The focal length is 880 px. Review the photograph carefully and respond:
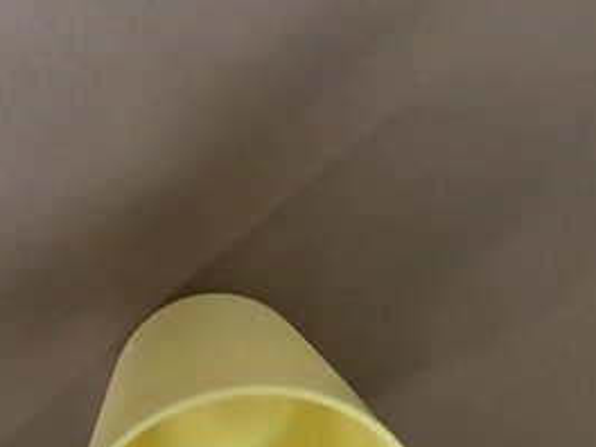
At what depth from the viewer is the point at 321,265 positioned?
258 millimetres

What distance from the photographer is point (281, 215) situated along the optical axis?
252 mm

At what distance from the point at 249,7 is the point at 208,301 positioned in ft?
0.270

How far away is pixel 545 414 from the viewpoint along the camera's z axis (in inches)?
11.23

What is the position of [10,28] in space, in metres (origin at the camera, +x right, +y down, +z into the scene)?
(-0.077, -0.052, 0.223)

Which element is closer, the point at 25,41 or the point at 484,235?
the point at 25,41

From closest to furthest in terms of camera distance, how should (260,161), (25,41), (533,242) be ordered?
1. (25,41)
2. (260,161)
3. (533,242)

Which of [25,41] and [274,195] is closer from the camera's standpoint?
[25,41]

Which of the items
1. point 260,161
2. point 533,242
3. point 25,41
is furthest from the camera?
point 533,242

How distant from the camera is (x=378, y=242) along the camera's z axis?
260 mm

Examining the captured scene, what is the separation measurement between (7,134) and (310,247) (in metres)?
0.091

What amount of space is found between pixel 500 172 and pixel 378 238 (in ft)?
0.129

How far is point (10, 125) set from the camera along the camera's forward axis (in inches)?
9.06

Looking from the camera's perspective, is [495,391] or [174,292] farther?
[495,391]

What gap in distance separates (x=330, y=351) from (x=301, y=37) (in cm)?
9.3

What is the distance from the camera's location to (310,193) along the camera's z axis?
252mm

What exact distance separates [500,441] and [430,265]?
62mm

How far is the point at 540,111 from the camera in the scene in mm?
258

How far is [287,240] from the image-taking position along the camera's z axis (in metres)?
0.254

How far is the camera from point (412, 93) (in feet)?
0.819

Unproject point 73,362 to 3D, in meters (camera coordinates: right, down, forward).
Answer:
(-0.065, 0.040, 0.252)

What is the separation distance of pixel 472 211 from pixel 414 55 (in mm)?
49

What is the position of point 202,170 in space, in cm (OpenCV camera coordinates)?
(-2.7, -1.5, 24.4)
